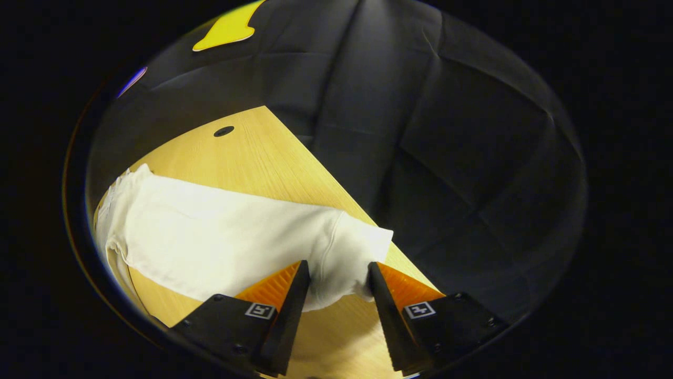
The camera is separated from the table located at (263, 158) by 25.5 cm.
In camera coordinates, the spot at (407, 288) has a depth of 8.6 cm.
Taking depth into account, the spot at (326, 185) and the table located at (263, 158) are 12.6 cm apart.
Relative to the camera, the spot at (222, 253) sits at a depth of 14.1 cm.
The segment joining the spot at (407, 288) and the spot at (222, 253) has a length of 17.8 cm.
